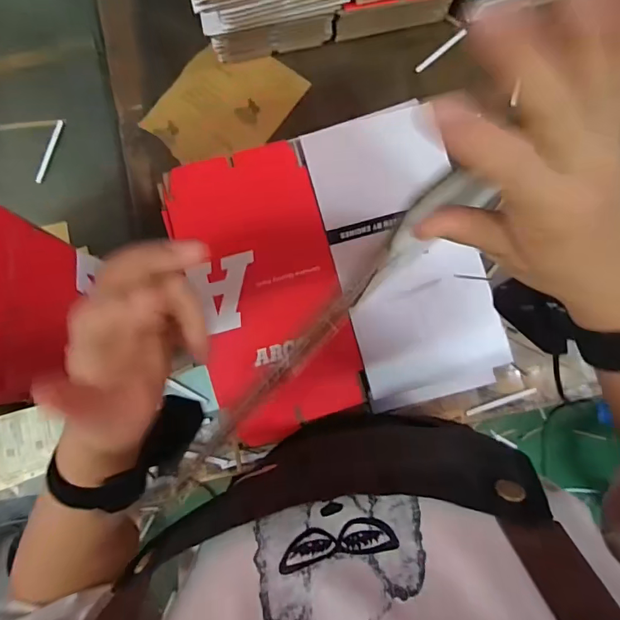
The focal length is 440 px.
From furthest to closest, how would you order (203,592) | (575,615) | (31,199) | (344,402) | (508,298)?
(31,199) > (344,402) > (508,298) > (203,592) > (575,615)

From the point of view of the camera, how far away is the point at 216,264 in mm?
528

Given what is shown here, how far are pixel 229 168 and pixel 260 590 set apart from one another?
453mm

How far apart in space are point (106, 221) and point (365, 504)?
1.826ft

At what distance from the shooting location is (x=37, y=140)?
2.079ft

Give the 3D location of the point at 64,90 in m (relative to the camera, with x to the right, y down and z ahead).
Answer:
(-0.359, -0.321, 0.647)

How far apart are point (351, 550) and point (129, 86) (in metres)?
0.68

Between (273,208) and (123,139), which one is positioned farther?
(123,139)

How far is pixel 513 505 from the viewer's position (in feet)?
0.78

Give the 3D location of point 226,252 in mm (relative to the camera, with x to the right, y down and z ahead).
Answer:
(-102, -69, 536)

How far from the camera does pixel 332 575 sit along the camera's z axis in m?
0.22

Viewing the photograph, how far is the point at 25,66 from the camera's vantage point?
649mm

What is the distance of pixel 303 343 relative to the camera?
0.19 meters

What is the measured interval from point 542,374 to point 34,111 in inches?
31.54

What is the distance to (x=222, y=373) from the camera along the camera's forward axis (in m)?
0.52

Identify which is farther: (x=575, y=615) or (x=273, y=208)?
(x=273, y=208)

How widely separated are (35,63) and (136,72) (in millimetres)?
149

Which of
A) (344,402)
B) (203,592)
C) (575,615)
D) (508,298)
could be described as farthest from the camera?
(344,402)

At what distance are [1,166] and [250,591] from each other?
2.179 ft

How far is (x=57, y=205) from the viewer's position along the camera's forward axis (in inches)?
24.90

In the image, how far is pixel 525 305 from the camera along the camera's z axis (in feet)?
0.97

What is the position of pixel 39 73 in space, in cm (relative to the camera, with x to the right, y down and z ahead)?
(-39.6, -34.7, 64.8)

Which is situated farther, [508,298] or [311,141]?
[311,141]
